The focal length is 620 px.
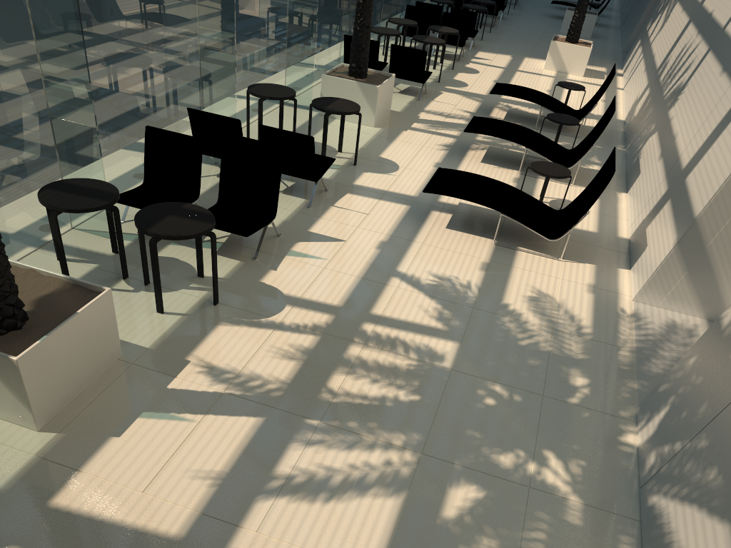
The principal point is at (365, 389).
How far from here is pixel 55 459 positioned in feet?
13.9

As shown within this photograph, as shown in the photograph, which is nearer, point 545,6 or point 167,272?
point 167,272

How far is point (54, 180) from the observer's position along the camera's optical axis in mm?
6220

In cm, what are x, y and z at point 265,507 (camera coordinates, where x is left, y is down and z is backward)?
(67, 78, -413)

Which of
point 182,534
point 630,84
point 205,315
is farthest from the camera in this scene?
point 630,84

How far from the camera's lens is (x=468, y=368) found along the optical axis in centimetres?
558

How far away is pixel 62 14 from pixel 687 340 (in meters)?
6.58

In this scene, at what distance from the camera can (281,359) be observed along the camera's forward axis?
5367 mm

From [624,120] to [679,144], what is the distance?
542 cm

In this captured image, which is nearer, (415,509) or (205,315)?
(415,509)

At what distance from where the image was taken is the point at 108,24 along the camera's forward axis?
20.7 feet

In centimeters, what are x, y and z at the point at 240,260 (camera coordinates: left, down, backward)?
(132, -137, -658)

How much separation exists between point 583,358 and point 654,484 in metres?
1.75

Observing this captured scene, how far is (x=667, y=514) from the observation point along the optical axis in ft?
13.5

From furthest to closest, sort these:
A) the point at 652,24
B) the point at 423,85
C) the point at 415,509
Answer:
the point at 652,24 > the point at 423,85 > the point at 415,509

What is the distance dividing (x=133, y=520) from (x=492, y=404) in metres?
2.93

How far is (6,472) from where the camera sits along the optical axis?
13.4ft

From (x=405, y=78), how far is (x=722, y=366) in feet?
32.3

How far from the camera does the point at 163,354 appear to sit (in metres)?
5.22

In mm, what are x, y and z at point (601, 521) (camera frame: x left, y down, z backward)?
(-1661, 931, -4381)

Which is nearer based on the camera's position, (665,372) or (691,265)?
(665,372)

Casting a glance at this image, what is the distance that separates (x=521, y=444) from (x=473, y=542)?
111cm

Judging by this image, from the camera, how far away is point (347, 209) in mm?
7868
